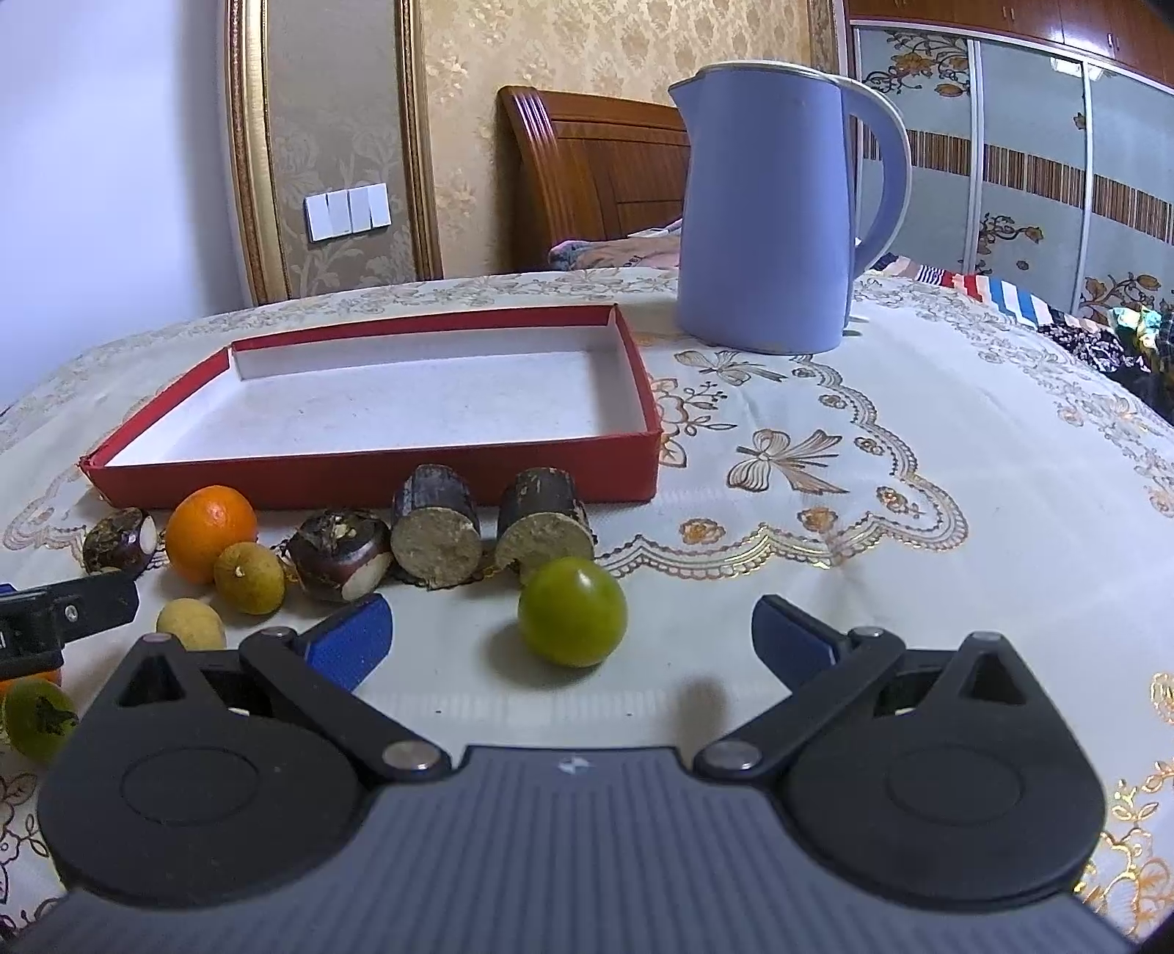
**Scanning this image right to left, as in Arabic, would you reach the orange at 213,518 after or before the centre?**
After

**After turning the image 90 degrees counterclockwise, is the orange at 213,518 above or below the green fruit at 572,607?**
Below

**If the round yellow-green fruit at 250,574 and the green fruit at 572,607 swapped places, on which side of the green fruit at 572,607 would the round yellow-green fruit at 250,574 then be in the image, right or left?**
Right

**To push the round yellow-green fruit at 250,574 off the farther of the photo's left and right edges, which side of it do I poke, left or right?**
Left

